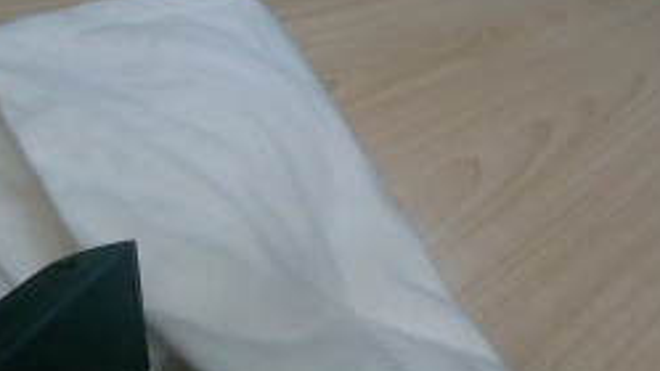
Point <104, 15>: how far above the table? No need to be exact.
roughly 0.04 m
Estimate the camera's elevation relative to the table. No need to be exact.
roughly 0.14 m
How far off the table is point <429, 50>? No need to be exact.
roughly 0.00 m
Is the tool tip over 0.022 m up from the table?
yes
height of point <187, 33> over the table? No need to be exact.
roughly 0.04 m
